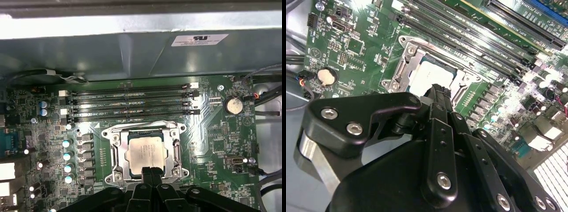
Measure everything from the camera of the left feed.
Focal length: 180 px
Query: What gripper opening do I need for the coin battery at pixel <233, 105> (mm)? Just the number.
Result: 24
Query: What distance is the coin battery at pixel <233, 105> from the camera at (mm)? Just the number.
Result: 213
